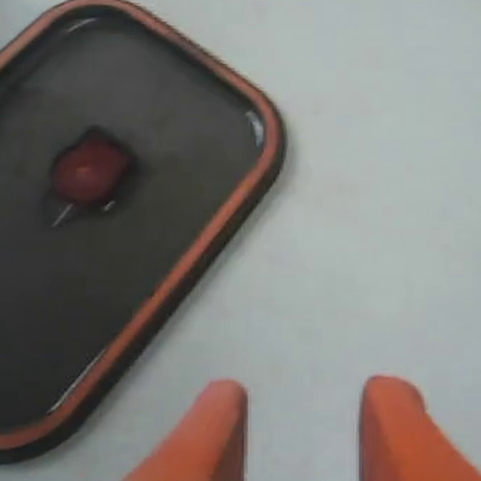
Is the gripper currently to the right of the dark lid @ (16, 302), so that it must move left? (Y/N) Y
How far forward of the tool tip is the dark lid, along the tool axis? 19.7 cm
